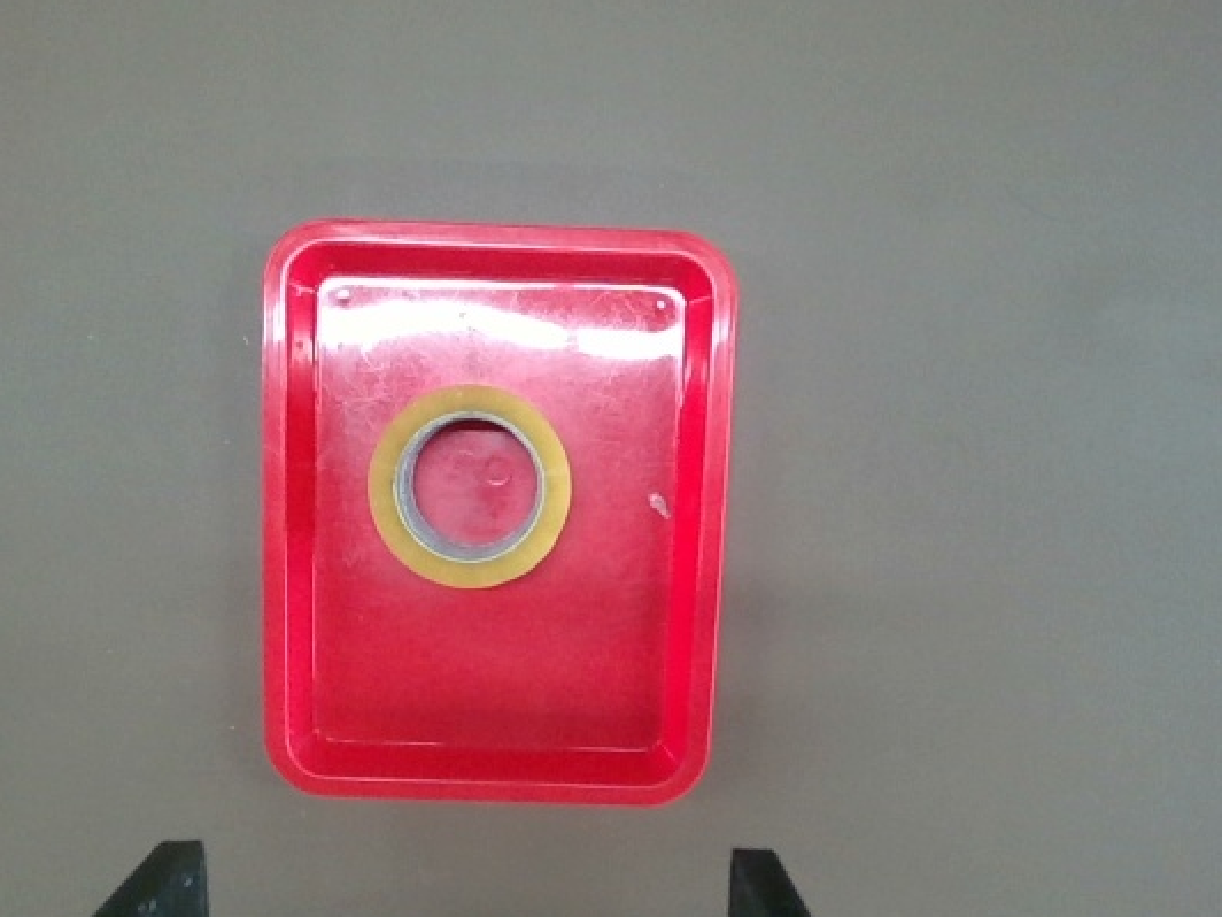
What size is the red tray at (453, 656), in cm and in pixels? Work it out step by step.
Actual size: about 32.9 cm
Opposite edges: (484, 797), (501, 228)
Apparent size = sqrt((501 - 484)^2 + (797 - 228)^2) = 569 px
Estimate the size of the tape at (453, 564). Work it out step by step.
Actual size: about 11.1 cm
Opposite edges: (469, 384), (469, 587)
Apparent size = 587 - 384 = 203 px
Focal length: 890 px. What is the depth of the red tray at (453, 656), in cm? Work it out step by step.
Distance = focal length * actual size / apparent size = 890 * 32.9 / 569 = 51.5 cm
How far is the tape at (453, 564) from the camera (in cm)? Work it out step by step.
Distance = focal length * actual size / apparent size = 890 * 11.1 / 203 = 48.7 cm
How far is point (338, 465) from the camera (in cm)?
53.6
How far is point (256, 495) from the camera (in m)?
0.539
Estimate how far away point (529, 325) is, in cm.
52.5
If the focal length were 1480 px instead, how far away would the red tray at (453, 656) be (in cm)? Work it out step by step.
Distance = focal length * actual size / apparent size = 1480 * 32.9 / 569 = 85.6 cm
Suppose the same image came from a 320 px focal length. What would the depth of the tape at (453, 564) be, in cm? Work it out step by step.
Distance = focal length * actual size / apparent size = 320 * 11.1 / 203 = 17.5 cm
